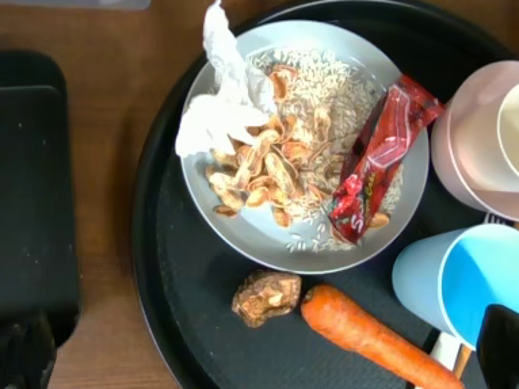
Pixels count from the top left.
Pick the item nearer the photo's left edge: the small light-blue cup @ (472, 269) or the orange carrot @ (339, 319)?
the orange carrot
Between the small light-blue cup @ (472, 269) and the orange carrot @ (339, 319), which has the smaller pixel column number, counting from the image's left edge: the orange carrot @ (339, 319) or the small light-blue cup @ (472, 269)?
the orange carrot
